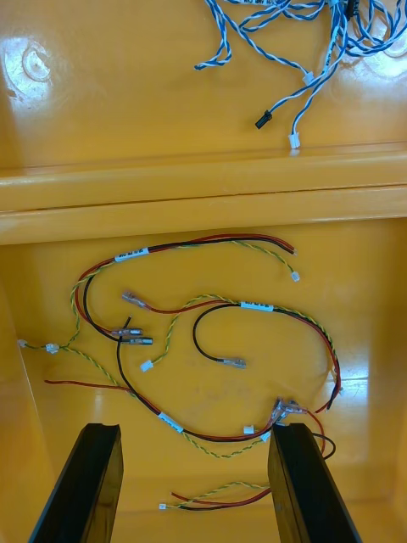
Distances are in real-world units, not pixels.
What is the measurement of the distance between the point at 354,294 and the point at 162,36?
0.205 m

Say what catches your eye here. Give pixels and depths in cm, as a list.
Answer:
- bin wall [308, 184]: 15.2 cm

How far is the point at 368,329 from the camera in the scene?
0.808 feet

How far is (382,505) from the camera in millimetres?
297

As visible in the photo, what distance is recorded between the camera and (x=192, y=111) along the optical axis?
0.199m

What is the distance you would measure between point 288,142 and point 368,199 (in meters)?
0.073

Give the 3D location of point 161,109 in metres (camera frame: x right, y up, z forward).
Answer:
(-0.021, 0.097, 0.198)

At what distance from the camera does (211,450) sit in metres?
0.280

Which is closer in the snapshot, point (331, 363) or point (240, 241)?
point (240, 241)

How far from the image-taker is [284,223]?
6.19 inches

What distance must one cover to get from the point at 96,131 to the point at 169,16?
0.246 ft

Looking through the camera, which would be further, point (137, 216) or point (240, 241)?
point (240, 241)

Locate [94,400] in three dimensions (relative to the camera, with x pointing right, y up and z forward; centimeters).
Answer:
(-8.0, -10.2, 26.3)

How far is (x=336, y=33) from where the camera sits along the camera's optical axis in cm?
18.6

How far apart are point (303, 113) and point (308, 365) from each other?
17.7 cm

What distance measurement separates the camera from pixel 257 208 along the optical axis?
6.09 inches

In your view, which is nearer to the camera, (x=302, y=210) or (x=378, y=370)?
(x=302, y=210)

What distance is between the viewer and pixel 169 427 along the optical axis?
0.894ft
